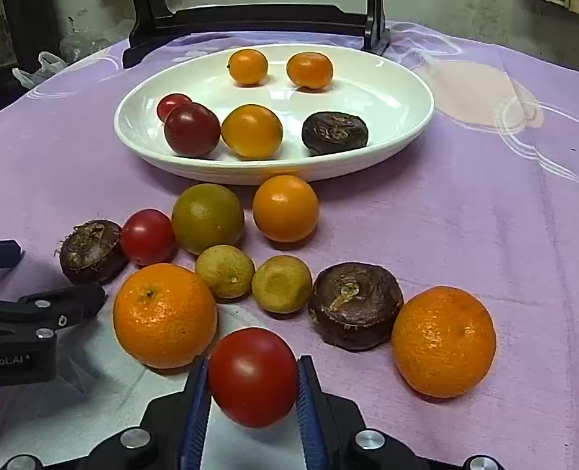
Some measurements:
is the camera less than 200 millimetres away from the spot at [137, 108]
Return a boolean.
False
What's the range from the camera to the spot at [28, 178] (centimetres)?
Roughly 28.0 centimetres from the viewpoint.
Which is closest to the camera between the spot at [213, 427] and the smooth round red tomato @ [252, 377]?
Going with the smooth round red tomato @ [252, 377].
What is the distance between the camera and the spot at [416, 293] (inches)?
7.2 inches.
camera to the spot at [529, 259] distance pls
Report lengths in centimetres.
19.2 centimetres from the camera.
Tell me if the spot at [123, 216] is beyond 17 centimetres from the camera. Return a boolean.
True
